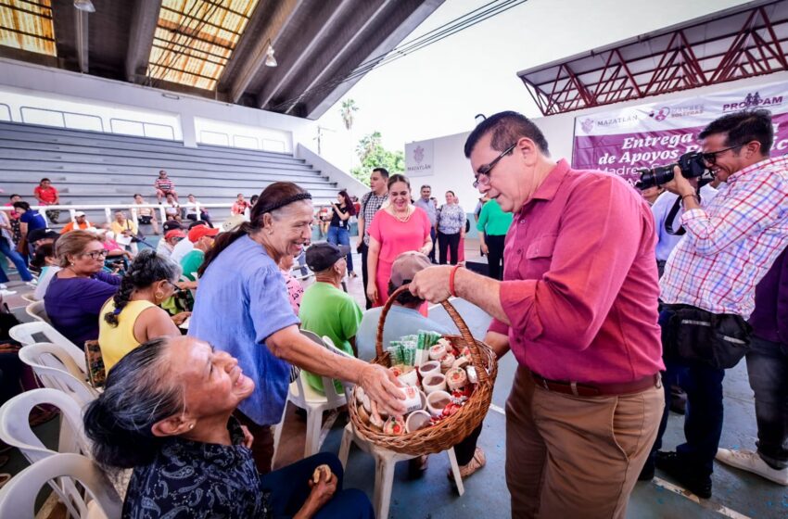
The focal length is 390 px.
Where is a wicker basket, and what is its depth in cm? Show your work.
Position in the image: (451, 423)
Edges: (401, 452), (472, 335)
Size in pixels = sqrt((472 - 401)^2 + (452 - 335)^2) = 137 px
Real size ≈ 30.0 cm
Distance from the camera = focal length * real size / size in pixels = 390 * 30.0 / 137 = 85.4 cm
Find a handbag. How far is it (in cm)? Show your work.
Position in the image: (705, 336)
Edges: (663, 328), (749, 345)
Size in pixels = sqrt((749 - 663)^2 + (345 - 328)^2) = 88 px
Real size ≈ 26.6 cm
Distance from the camera = focal length * real size / size in pixels = 390 * 26.6 / 88 = 117.9 cm
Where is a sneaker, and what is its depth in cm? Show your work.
Position in the image: (683, 474)
Edges: (656, 453), (710, 494)
Size in pixels = sqrt((710 - 656)^2 + (494 - 453)^2) = 68 px
Real size ≈ 23.1 cm
Distance from the camera = focal length * real size / size in pixels = 390 * 23.1 / 68 = 132.5 cm
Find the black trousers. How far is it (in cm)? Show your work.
Position in the image: (364, 272)
Edges: (362, 244), (368, 309)
Size in pixels = sqrt((368 - 362)^2 + (309 - 244)^2) = 65 px
Real size ≈ 52.5 cm
Distance from the camera = focal length * real size / size in pixels = 390 * 52.5 / 65 = 315.0 cm
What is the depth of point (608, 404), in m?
0.79
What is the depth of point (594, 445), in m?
0.81
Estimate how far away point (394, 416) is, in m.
0.88
